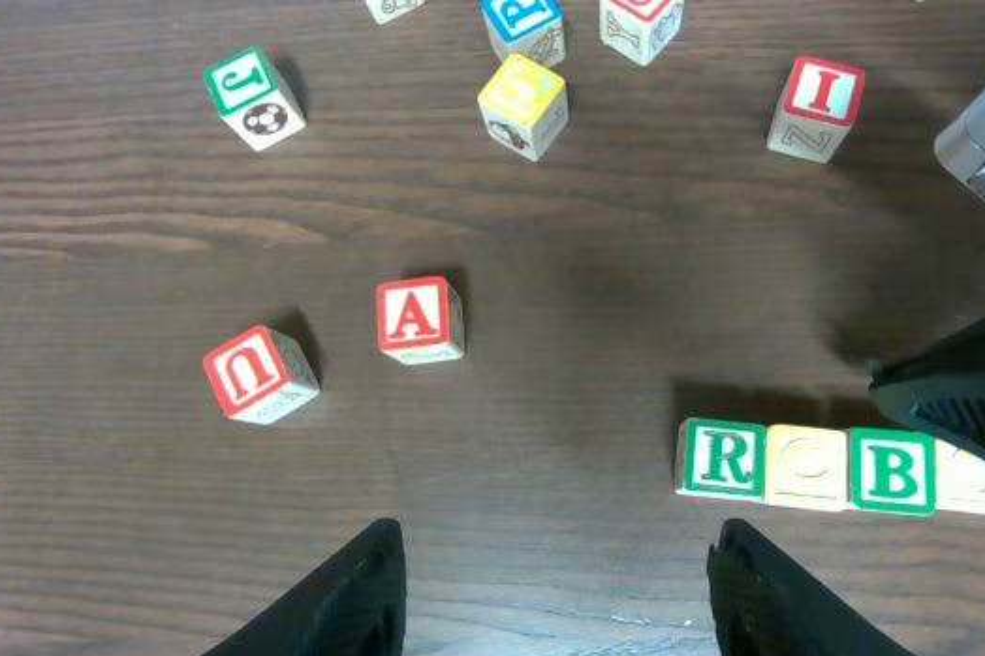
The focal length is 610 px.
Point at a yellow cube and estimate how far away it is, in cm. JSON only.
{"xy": [523, 104], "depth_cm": 27.3}
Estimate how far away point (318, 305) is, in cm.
29.2
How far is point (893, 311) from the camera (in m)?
0.27
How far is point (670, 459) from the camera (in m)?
0.26
